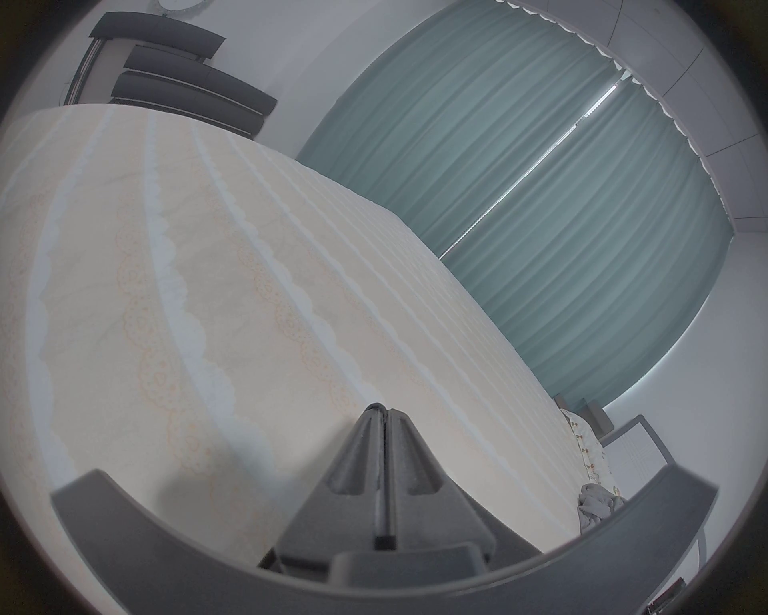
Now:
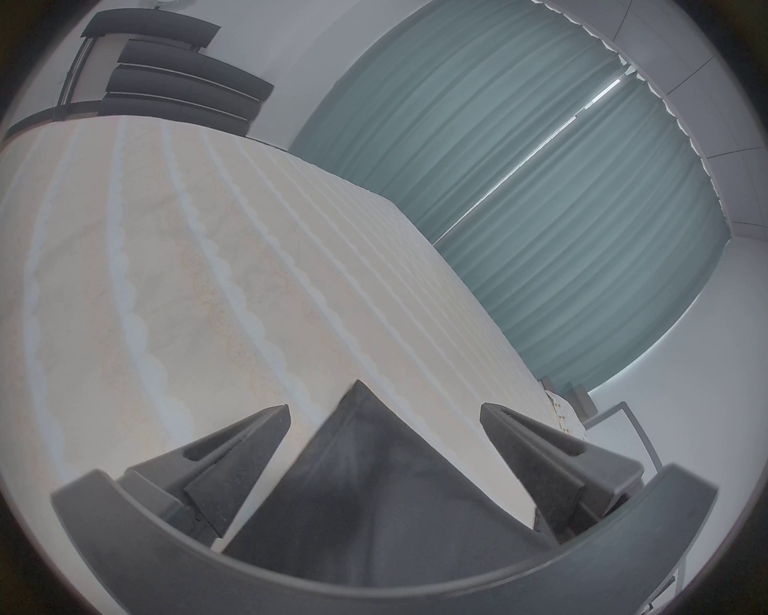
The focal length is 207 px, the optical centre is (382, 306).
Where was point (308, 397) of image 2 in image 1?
[268, 460]
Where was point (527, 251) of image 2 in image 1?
[536, 263]
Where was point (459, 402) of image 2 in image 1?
[489, 439]
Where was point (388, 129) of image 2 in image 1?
[391, 144]
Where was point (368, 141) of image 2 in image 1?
[371, 155]
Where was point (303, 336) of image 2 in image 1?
[270, 355]
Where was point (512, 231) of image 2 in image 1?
[519, 243]
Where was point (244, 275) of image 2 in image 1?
[194, 262]
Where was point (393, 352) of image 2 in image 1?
[407, 379]
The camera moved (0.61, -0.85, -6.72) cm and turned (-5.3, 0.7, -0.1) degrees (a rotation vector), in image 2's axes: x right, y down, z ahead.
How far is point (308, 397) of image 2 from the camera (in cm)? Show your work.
Same point in image 1: (268, 460)
Lens distortion: too large to triangulate
Depth: about 13.9 cm
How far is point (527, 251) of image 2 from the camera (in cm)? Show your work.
Same point in image 1: (536, 263)
Lens distortion: too large to triangulate
Depth: about 113.2 cm
